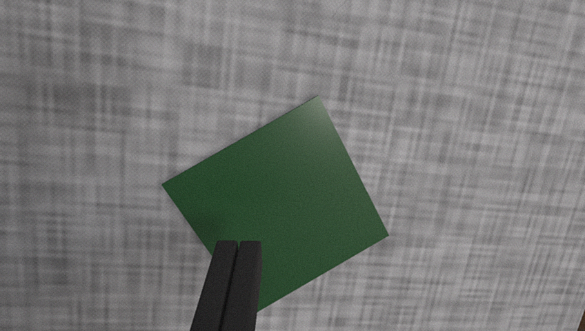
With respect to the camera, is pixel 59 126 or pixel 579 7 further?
pixel 579 7

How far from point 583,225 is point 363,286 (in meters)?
0.169

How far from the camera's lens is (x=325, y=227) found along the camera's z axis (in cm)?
19.8

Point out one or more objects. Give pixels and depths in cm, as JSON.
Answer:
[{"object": "tile", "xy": [283, 199], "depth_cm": 18.9}]

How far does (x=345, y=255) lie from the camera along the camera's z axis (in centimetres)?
20.4

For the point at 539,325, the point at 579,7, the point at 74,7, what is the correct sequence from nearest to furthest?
the point at 74,7 → the point at 579,7 → the point at 539,325

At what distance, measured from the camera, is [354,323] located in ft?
0.723

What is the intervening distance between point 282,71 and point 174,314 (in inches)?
6.37

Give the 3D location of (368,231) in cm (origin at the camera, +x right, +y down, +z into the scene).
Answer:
(4.8, 4.2, 20.3)

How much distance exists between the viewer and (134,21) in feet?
0.522

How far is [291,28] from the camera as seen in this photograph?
6.74 inches

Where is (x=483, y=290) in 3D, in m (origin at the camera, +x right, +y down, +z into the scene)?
(0.139, 0.091, 0.231)

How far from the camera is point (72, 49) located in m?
0.158

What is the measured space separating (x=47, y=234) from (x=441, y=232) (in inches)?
9.43

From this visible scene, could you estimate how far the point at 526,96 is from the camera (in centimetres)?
20.1

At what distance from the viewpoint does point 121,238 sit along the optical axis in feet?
0.599

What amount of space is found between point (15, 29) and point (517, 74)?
0.907 feet

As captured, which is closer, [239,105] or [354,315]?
[239,105]
